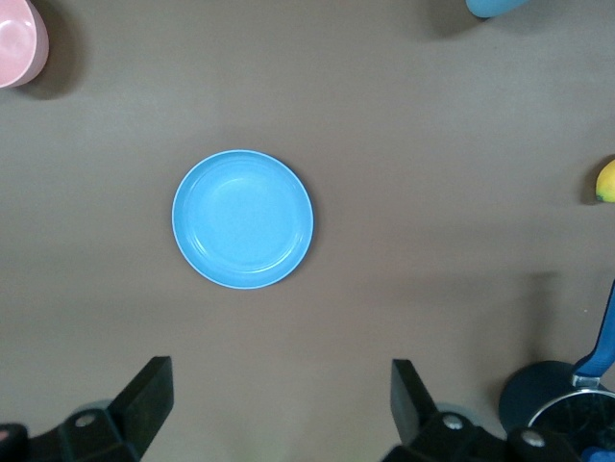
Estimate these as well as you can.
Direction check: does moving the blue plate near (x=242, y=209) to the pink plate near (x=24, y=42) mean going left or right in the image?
Left

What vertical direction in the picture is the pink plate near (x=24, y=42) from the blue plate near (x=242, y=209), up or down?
Up

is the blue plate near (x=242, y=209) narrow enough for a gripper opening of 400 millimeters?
Yes

